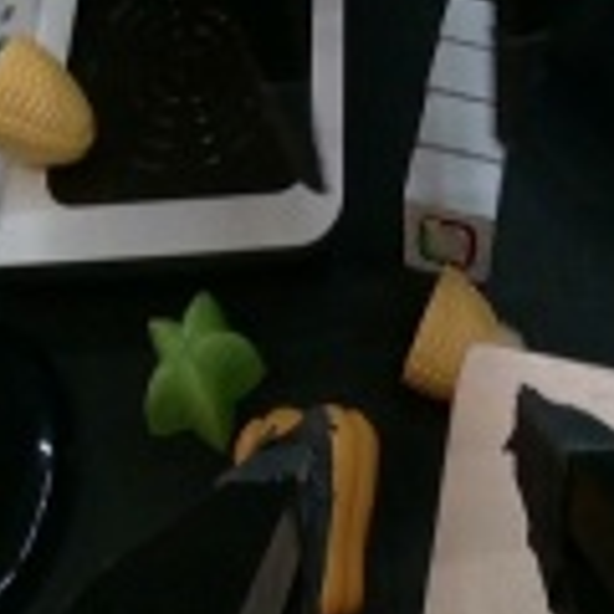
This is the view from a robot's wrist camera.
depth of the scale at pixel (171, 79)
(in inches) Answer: Roughly 15.2 inches from the viewpoint.
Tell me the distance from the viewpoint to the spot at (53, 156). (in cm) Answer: Maybe 36.1 centimeters.
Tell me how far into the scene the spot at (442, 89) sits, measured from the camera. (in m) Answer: Roughly 0.340 meters.
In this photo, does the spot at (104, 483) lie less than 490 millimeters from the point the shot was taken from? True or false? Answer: True
